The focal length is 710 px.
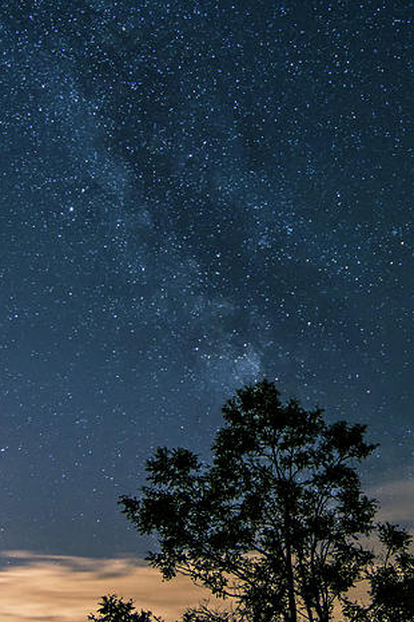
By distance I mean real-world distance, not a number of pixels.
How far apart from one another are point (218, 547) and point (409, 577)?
5.73 meters

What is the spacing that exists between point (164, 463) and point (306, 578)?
18.1 feet

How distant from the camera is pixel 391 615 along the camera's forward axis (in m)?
20.1

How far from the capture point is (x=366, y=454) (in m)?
22.1

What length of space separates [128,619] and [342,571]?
6.41 metres

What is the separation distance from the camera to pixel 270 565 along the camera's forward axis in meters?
21.1

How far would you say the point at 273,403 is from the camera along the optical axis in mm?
22617

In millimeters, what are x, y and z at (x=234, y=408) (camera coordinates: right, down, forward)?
(928, 3259, 22719)

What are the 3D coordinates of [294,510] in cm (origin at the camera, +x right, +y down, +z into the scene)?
(274, 628, 2174)

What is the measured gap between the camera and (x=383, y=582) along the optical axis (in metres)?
20.4

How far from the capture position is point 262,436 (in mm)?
22524

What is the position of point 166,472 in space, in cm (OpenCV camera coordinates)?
(-121, 517, 2235)

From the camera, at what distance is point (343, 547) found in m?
21.3

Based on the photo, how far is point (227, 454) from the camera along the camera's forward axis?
22332mm

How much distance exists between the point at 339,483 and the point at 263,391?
3.77 metres

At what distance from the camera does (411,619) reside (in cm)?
2006
